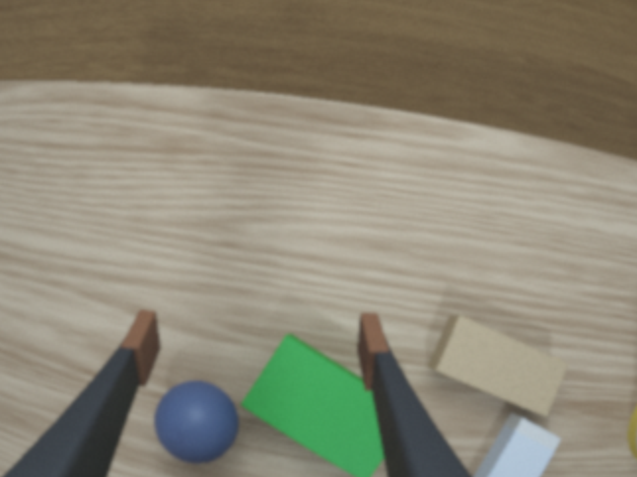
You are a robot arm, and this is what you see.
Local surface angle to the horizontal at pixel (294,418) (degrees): 0
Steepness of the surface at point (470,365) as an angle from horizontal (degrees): 0
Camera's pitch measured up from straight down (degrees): 11
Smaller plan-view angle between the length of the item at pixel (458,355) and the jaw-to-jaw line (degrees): 25
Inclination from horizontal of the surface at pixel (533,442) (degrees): 0
